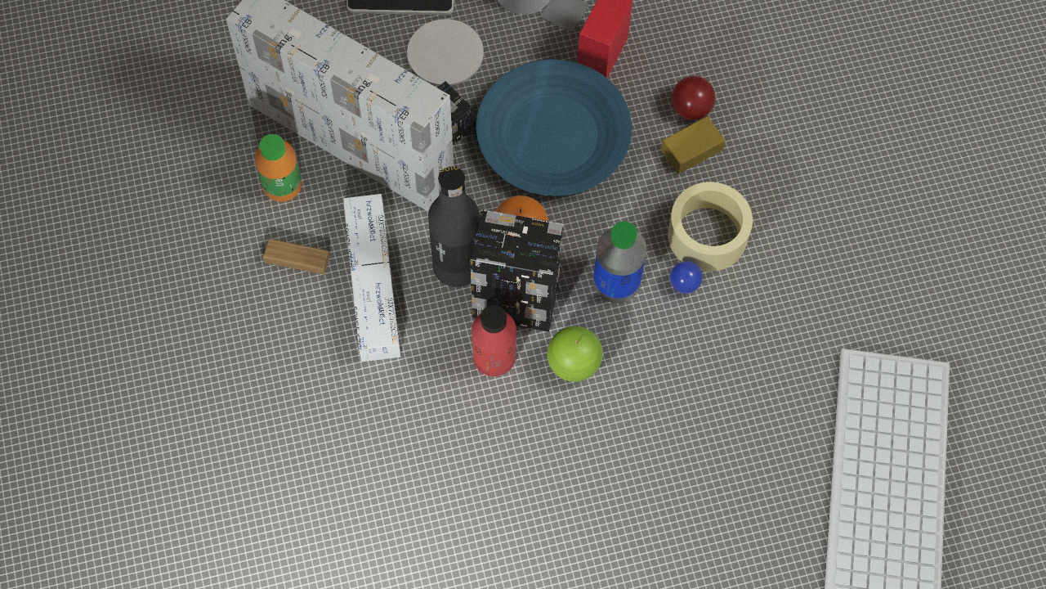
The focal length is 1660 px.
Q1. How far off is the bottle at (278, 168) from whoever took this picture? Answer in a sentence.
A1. As far as I can tell, the bottle at (278, 168) is 2.0 m from the camera.

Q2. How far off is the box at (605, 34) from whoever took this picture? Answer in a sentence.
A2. As far as I can tell, the box at (605, 34) is 2.1 m from the camera.

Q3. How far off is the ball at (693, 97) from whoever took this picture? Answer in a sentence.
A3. As far as I can tell, the ball at (693, 97) is 2.1 m from the camera.

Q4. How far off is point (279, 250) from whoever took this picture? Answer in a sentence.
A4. As far as I can tell, point (279, 250) is 2.1 m from the camera.

